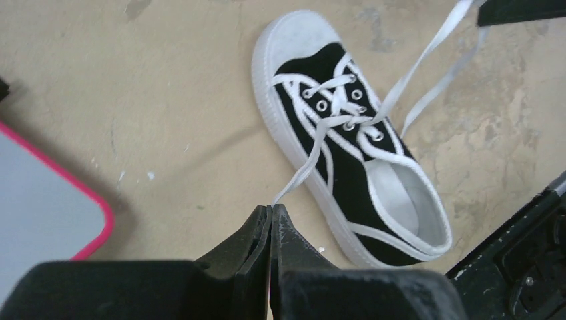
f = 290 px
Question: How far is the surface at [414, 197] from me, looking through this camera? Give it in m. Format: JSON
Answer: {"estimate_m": 0.235}

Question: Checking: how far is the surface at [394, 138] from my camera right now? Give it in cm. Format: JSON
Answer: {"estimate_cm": 22.0}

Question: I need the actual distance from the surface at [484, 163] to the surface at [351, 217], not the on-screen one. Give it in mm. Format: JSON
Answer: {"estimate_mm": 212}

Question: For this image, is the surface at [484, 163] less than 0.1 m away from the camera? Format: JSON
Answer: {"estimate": false}

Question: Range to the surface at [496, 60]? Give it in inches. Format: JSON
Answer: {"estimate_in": 14.0}

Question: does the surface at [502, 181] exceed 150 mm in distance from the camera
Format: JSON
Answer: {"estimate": true}

